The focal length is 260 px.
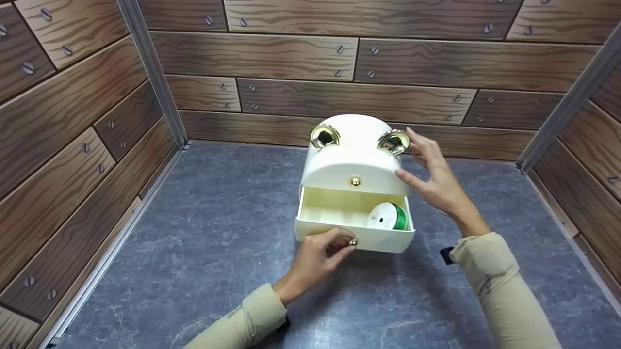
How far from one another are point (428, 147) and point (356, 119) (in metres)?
0.194

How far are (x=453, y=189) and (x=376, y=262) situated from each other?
267 mm

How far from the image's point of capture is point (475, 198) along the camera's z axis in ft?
2.474

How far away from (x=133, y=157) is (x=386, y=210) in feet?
2.304

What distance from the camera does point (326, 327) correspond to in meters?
0.519

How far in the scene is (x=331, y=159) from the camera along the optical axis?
0.542 m

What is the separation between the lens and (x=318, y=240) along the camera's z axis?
0.465m

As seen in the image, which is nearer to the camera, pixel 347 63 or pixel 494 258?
pixel 494 258

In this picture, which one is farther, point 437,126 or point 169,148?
point 169,148

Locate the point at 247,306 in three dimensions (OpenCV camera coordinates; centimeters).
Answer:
(-8.7, 22.6, 43.3)

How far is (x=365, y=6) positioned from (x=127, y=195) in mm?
810

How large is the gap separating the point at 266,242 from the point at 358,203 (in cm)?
24.7

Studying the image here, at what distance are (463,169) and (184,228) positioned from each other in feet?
2.775

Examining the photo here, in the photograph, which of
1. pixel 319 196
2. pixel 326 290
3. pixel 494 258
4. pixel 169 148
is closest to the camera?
pixel 494 258

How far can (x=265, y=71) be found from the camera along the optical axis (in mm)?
782

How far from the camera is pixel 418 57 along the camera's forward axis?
0.706 meters

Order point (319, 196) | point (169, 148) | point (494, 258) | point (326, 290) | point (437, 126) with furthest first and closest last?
1. point (169, 148)
2. point (437, 126)
3. point (319, 196)
4. point (326, 290)
5. point (494, 258)

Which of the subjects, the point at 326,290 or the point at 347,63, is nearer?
the point at 326,290

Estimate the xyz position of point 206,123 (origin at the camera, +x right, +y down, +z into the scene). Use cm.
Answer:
(-33.4, -16.2, 93.5)

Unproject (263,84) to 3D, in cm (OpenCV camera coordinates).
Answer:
(-11.3, -25.9, 81.2)

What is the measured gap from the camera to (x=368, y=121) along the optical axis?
23.89 inches

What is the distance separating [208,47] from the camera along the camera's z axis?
75.3 centimetres

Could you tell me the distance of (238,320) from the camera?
1.397 feet
